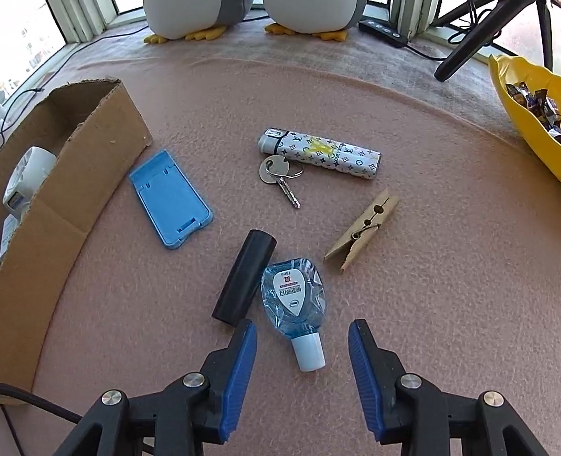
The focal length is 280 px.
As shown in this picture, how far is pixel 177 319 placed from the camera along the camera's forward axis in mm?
147

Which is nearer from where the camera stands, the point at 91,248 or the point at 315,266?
the point at 315,266

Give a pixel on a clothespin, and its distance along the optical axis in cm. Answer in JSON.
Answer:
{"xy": [362, 231], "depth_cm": 14.8}

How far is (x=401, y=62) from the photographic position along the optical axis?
252 mm

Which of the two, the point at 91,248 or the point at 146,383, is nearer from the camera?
the point at 146,383

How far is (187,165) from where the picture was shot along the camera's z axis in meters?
0.199

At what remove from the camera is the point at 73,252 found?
0.165 m

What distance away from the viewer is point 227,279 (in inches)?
5.62

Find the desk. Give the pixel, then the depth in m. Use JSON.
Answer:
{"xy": [460, 302], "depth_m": 0.133}

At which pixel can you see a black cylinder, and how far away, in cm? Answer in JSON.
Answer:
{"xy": [245, 277], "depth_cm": 14.1}

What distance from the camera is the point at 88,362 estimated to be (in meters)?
0.137

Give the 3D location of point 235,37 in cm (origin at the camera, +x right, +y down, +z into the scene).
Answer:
(-6.3, -25.2, 30.9)

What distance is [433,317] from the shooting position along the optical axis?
13.2 centimetres

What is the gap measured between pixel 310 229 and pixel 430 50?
297mm

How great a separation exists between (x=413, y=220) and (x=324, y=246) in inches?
2.30

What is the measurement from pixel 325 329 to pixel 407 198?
9.7 cm

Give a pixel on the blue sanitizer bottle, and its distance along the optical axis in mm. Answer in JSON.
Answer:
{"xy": [294, 297], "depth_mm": 130}

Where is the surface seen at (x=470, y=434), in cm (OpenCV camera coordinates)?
(5.4, 5.9, 5.2)

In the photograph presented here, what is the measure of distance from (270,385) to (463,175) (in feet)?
0.618

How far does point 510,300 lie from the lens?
0.128 meters

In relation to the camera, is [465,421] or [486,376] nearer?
[465,421]
